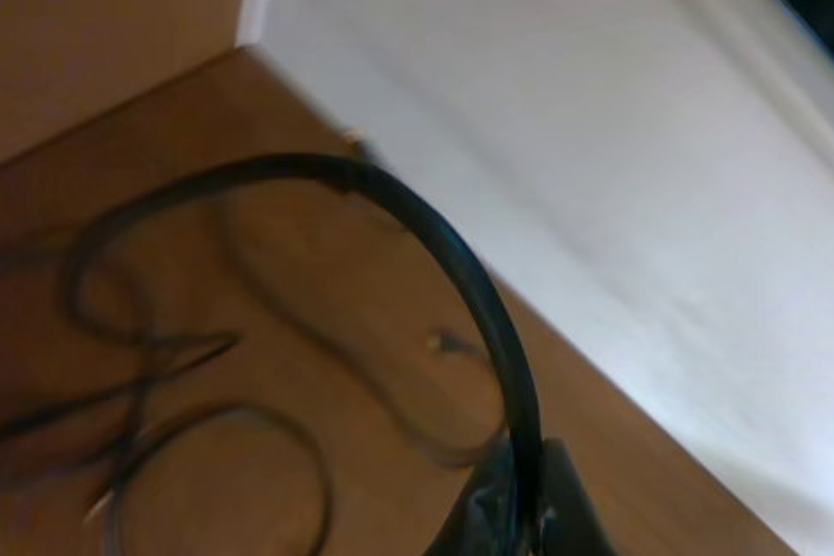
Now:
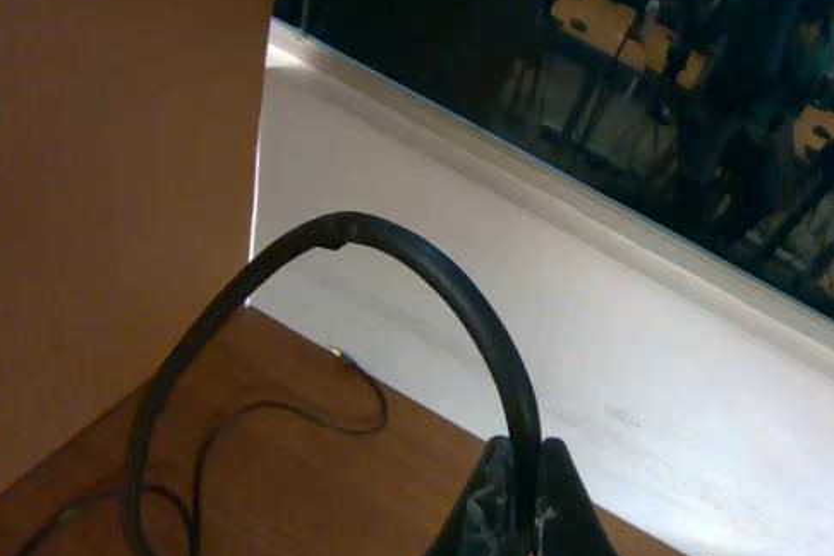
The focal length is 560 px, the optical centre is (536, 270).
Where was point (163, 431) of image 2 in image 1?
[124, 188]
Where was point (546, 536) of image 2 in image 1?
on the gripper
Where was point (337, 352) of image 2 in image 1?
[356, 138]
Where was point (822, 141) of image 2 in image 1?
out of view
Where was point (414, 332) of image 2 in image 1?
[463, 141]
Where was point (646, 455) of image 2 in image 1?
[697, 358]
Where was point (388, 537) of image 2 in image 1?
[386, 376]
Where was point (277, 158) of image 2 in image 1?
out of view
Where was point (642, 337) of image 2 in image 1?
[767, 235]
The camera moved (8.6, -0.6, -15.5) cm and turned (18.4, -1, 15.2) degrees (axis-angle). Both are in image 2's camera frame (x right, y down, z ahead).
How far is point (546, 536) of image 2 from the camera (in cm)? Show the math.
Same point in image 1: it moves with the camera, so can't triangulate
Depth by eye ≈ 6.5 cm
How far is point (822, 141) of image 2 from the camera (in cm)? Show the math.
Same point in image 1: out of view, so can't triangulate
Depth by eye ≈ 50.6 cm
